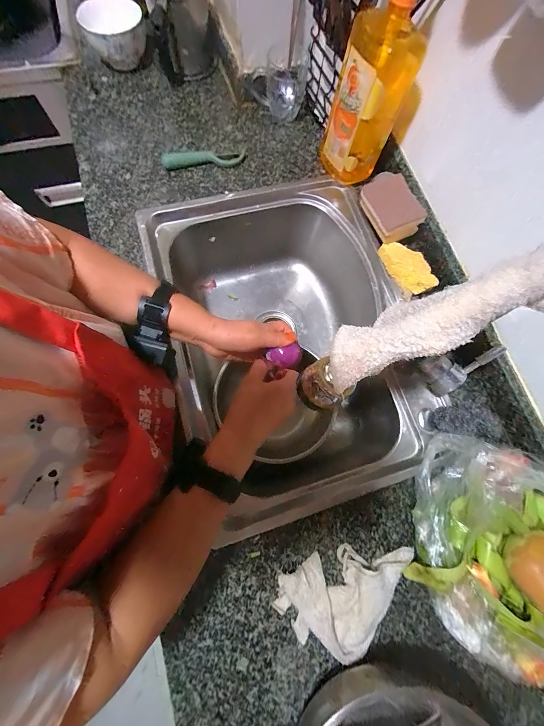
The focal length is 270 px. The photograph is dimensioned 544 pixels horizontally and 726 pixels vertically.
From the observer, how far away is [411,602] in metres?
0.369

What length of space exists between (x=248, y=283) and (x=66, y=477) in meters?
0.576

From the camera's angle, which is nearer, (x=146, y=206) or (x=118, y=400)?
(x=118, y=400)

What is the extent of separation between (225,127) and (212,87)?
0.361 feet

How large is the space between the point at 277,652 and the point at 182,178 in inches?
29.99

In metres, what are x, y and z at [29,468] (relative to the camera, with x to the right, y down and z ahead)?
(-0.154, 0.067, 0.172)

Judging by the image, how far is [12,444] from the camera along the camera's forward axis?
16.7cm

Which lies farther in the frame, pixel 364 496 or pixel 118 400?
pixel 364 496

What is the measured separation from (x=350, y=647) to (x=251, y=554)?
159 millimetres

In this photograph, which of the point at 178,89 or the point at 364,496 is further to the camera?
the point at 178,89

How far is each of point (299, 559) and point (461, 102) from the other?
2.377 ft

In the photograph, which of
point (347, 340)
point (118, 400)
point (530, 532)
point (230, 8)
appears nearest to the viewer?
point (347, 340)

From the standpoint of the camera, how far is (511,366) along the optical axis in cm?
41.4

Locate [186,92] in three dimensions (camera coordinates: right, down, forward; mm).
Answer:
(-180, -566, 568)

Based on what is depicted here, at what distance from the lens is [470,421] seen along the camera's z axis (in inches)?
15.83

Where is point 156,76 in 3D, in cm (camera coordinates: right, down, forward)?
(-23.8, -59.0, 55.7)

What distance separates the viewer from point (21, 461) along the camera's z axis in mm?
168

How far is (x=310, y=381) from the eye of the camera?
26.6cm

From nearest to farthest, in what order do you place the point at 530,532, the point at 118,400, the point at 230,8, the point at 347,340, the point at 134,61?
the point at 347,340 → the point at 118,400 → the point at 530,532 → the point at 230,8 → the point at 134,61

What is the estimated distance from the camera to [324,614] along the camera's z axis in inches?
13.55

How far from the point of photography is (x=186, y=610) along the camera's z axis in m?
0.347

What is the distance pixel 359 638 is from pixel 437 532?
16.5cm

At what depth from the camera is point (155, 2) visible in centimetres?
47.7
